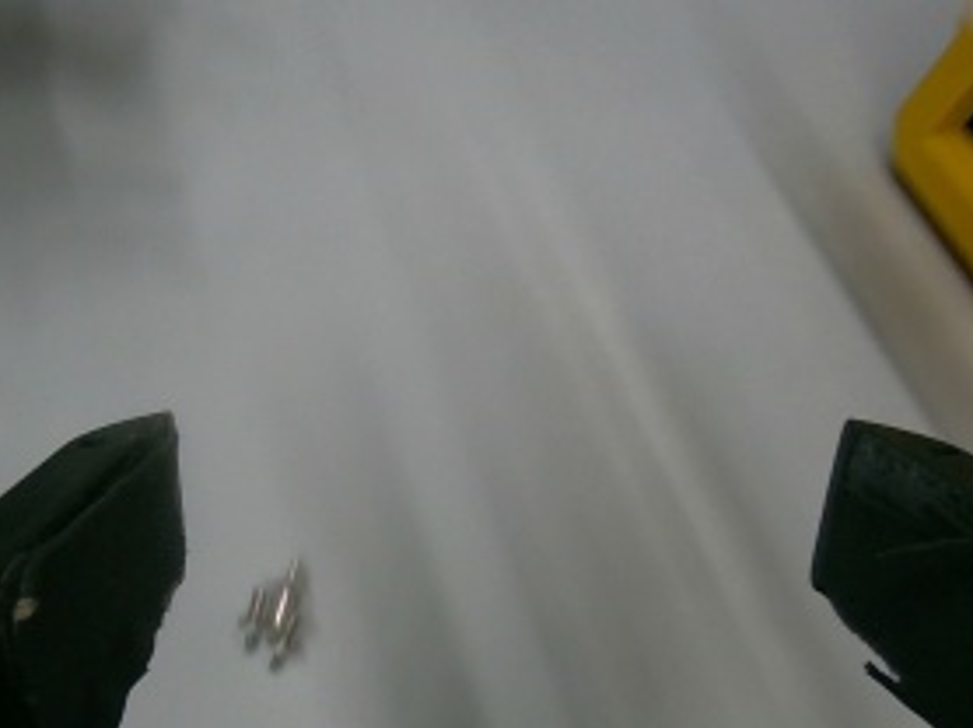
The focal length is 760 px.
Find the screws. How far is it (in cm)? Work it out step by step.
Location: (278, 614)
Opposite edges: (245, 609), (303, 618)
Apparent size = √((303 - 245)² + (618 - 609)²) = 59 px
Actual size ≈ 1.6 cm
Distance from the camera = focal length · actual size / apparent size = 760 · 1.6 / 59 = 20.6 cm
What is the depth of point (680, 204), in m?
0.273
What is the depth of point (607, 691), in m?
0.203
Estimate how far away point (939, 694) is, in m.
0.074
